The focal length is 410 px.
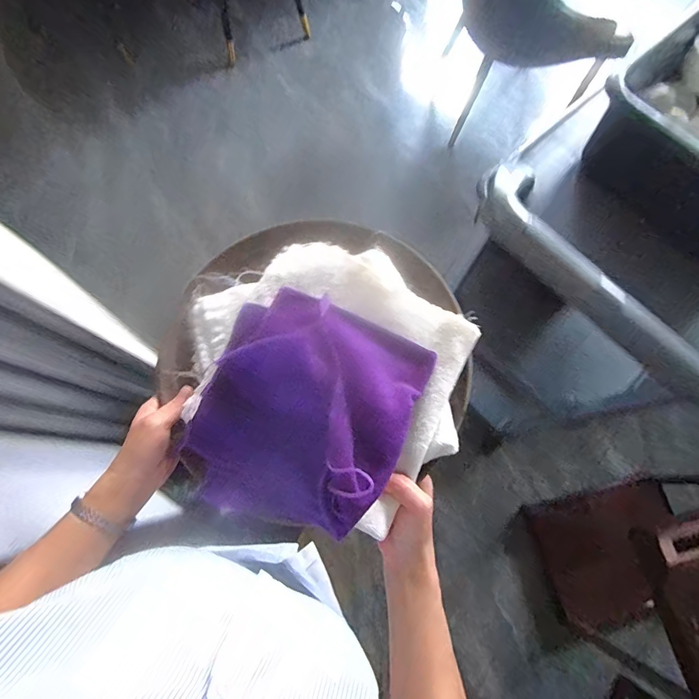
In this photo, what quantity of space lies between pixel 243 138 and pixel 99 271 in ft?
2.84

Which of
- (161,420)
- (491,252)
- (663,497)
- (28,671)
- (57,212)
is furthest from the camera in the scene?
(57,212)

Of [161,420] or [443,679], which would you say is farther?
[161,420]

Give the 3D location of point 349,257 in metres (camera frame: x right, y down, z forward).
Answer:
(0.000, -0.107, 0.470)

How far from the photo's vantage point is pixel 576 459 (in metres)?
1.38

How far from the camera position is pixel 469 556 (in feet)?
4.55

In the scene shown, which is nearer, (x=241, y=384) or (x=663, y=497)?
(x=241, y=384)

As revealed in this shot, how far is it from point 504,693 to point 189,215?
2.02 metres

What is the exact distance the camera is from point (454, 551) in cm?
139.7

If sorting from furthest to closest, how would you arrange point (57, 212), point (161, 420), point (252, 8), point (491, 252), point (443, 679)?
1. point (252, 8)
2. point (57, 212)
3. point (491, 252)
4. point (161, 420)
5. point (443, 679)

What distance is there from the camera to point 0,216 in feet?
5.12

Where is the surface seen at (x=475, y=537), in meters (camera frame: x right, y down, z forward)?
(0.437, 0.651, 1.405)

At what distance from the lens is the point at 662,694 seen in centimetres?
110.2

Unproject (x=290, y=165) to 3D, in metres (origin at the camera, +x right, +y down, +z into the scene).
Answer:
(-0.266, -0.835, 1.839)

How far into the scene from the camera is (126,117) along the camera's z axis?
1858 mm

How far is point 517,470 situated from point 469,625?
52.0cm

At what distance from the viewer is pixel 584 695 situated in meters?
1.21

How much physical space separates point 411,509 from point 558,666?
1327mm

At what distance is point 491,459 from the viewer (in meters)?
1.42

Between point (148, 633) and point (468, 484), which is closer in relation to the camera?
point (148, 633)

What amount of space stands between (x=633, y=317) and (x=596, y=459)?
3.569 feet

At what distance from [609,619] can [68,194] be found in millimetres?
2485

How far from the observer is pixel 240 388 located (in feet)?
1.34
